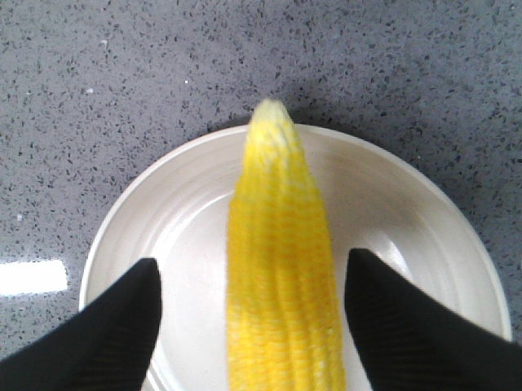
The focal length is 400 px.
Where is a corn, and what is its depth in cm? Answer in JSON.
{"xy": [283, 315], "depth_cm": 13.4}
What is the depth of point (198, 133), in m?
0.21
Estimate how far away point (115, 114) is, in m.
0.23
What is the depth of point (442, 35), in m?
0.19
